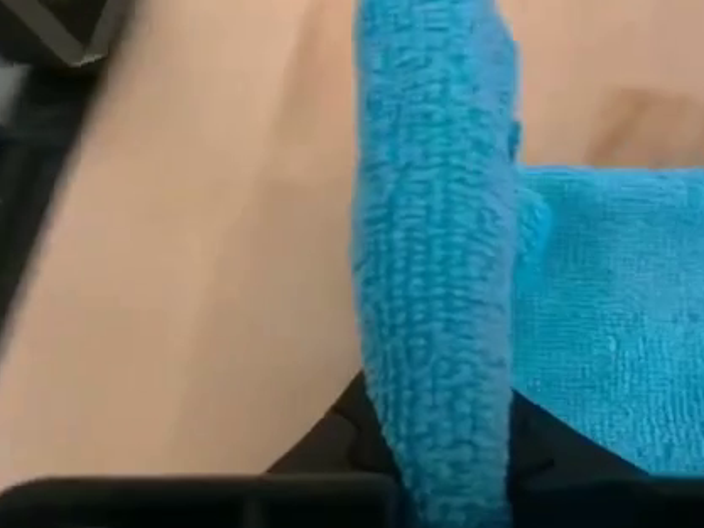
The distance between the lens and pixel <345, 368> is 14.2 cm.
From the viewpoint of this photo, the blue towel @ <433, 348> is 7.3 cm away.
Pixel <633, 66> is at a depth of 16.2 cm.
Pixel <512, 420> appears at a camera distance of 7.0 cm.
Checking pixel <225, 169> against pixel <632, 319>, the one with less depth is pixel <632, 319>.
